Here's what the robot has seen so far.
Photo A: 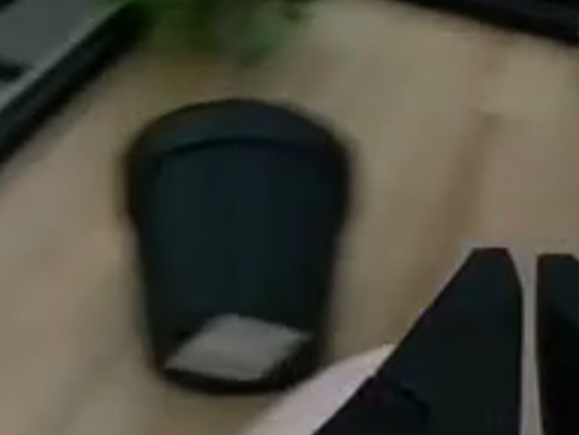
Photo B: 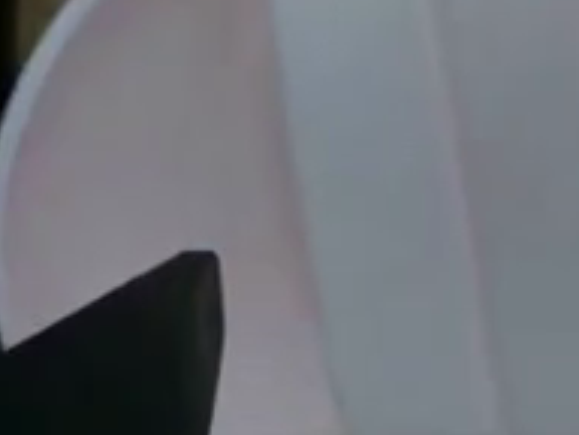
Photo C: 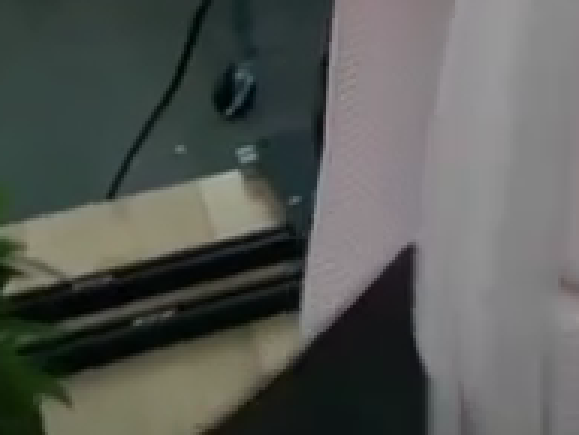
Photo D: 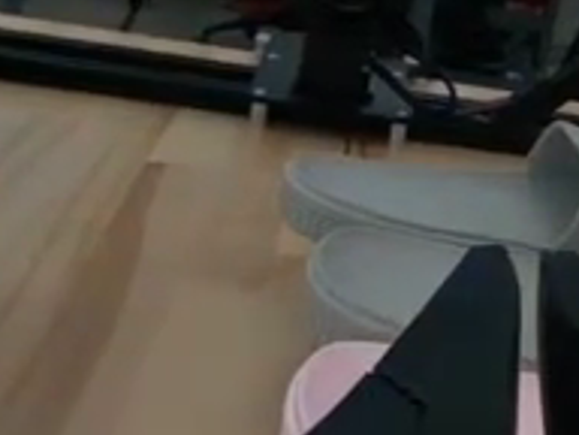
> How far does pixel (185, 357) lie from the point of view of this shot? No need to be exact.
46 cm
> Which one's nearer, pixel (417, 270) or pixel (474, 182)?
Pixel (417, 270)
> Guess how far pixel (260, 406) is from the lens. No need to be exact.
43 cm
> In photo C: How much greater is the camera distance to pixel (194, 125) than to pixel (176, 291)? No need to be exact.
195 cm
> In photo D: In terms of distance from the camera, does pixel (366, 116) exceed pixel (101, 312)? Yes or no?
Yes
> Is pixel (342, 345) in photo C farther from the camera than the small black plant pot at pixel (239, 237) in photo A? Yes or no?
No
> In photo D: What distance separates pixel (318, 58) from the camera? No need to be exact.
75 cm
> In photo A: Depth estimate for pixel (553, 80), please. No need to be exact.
69 cm
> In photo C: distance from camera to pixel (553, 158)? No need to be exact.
8 cm
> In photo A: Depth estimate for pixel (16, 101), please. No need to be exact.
62 cm
